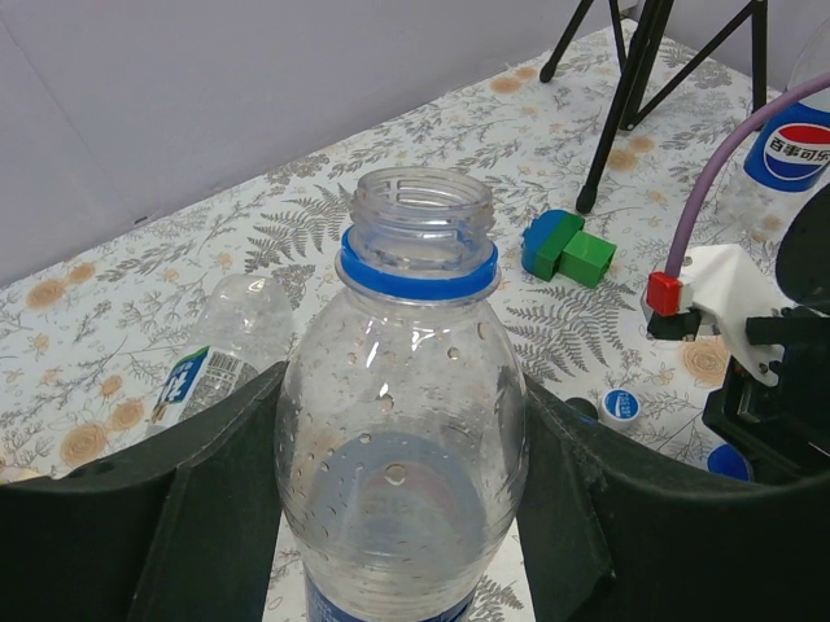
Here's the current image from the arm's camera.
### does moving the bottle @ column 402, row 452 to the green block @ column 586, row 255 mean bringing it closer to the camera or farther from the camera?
Farther

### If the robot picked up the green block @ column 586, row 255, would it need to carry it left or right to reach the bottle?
Left

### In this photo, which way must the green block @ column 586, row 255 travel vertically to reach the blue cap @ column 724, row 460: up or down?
Down

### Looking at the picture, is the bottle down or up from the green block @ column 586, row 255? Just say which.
Down

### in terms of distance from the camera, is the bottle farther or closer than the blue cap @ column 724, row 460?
Closer

